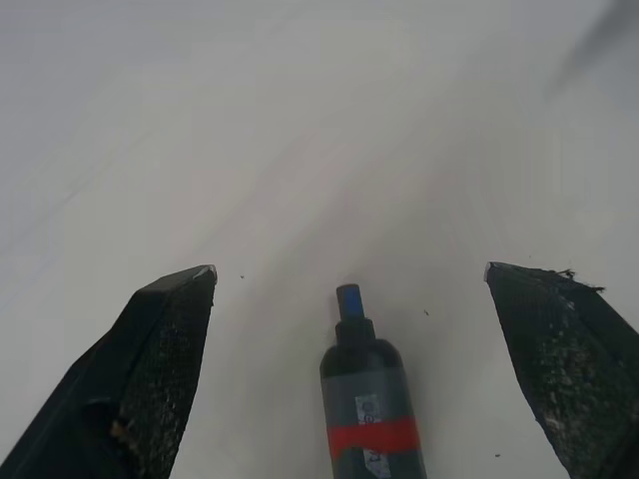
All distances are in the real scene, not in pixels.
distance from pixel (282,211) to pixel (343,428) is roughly 101 millimetres
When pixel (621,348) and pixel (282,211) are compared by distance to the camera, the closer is pixel (621,348).
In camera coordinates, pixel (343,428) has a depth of 148 millimetres.
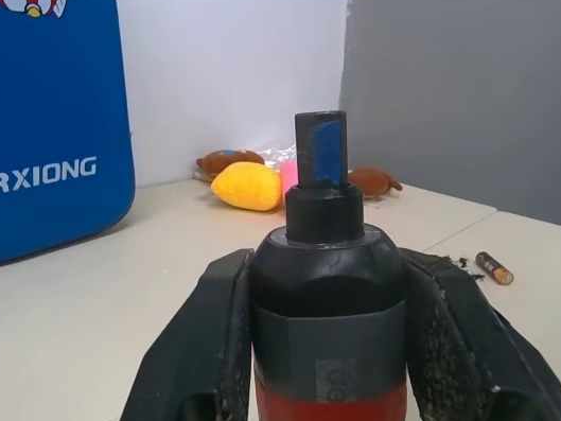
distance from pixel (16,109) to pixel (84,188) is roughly 87 millimetres
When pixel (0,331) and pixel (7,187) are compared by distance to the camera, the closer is pixel (0,331).
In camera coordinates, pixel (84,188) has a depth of 399 millimetres.
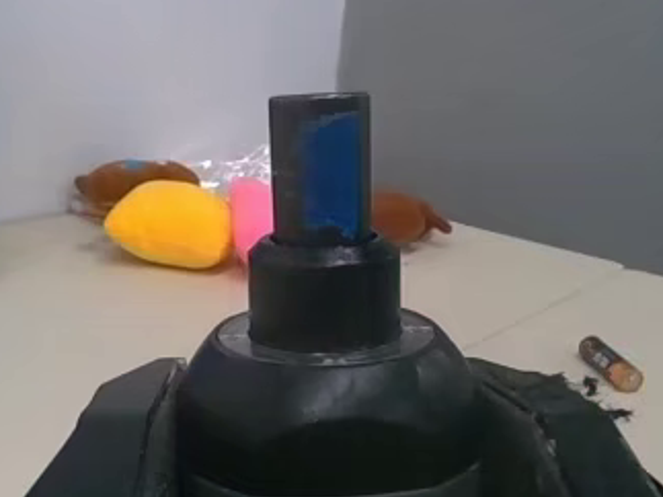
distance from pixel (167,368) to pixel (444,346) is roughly 31 millimetres
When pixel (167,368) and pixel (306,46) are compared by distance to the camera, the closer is pixel (167,368).
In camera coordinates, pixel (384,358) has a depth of 79 millimetres.
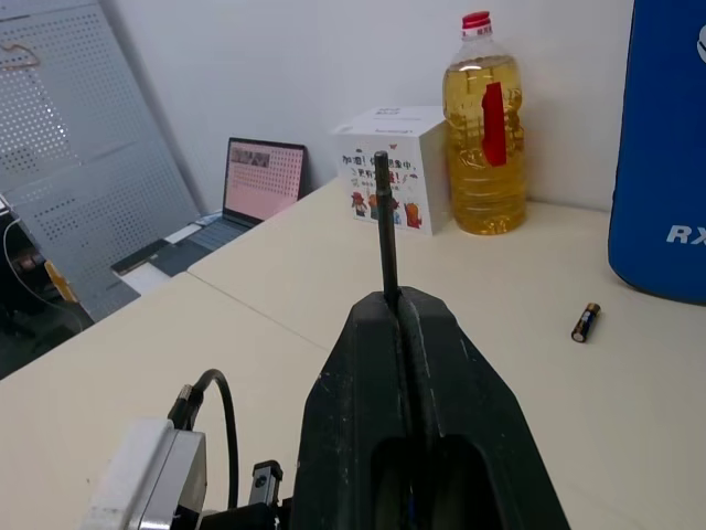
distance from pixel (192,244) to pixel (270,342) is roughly 614 millimetres
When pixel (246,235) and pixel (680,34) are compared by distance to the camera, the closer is pixel (680,34).
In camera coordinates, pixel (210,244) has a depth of 990 millimetres.
